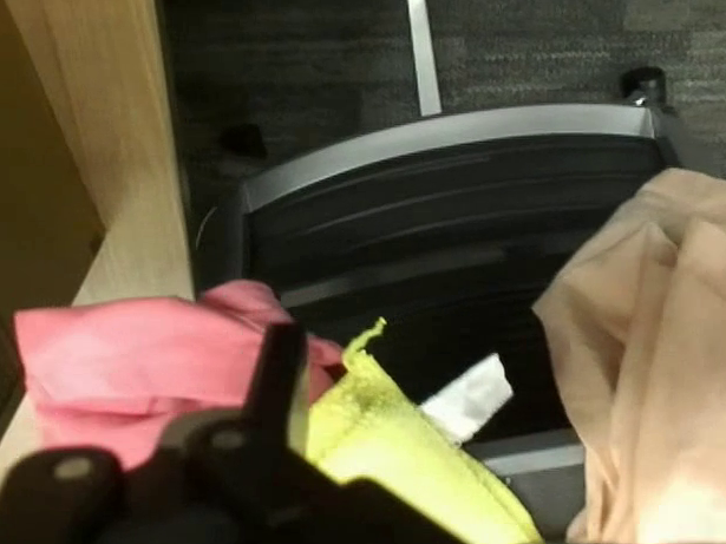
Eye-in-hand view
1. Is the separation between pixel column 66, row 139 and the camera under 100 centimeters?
Yes
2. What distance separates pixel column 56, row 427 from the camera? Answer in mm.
365
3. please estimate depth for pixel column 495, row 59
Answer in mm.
1326
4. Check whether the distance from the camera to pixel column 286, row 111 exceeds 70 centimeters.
Yes
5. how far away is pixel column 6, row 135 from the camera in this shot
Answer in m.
0.533
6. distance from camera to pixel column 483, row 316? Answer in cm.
64.7
